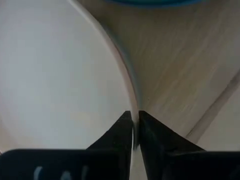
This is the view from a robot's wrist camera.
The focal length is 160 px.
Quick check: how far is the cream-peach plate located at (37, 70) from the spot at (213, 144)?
I'd say 20.6 centimetres.
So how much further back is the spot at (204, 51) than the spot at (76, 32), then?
I'd say 4.2 centimetres.
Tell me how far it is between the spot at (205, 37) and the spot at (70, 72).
My estimate is 13.3 centimetres.
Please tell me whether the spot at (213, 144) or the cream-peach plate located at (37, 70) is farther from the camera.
The spot at (213, 144).
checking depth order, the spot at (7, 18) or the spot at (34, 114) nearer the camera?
The spot at (7, 18) is nearer.
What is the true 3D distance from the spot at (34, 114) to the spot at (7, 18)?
~8.9 centimetres
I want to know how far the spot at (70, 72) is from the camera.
Around 13.8 centimetres.
